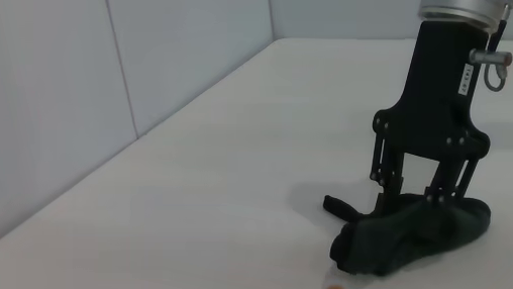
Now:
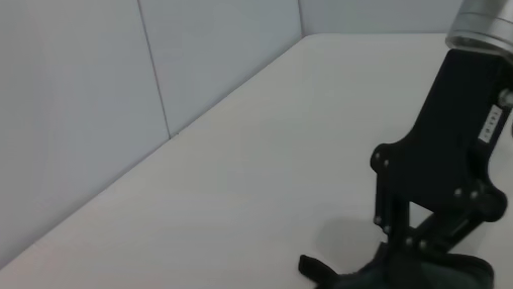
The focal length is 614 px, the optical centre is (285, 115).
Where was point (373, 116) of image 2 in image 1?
[339, 119]
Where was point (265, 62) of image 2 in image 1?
[235, 64]
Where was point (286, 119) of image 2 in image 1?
[254, 121]
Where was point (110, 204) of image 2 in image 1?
[75, 203]
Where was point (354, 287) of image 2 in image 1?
moved
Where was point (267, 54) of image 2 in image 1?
[237, 56]
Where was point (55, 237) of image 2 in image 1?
[18, 236]
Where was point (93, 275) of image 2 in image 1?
[56, 273]
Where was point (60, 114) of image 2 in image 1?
[25, 112]
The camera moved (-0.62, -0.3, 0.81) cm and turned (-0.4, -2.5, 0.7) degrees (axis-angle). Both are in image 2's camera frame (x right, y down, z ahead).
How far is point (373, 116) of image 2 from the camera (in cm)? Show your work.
In image 1: (339, 119)
Lens distortion: small
Without the rotation = (339, 119) rotated by (0.4, 2.5, -0.7) degrees = (366, 114)
Disparity in x = 366 - 373 = -7 px, too small to triangulate
Depth by eye ≈ 68.9 cm
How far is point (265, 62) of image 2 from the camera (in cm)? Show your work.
In image 1: (235, 64)
Lens distortion: small
Without the rotation = (235, 64) rotated by (0.4, 2.5, -0.7) degrees = (261, 60)
Disparity in x = 261 - 265 = -4 px, too small to triangulate
Depth by eye ≈ 88.6 cm
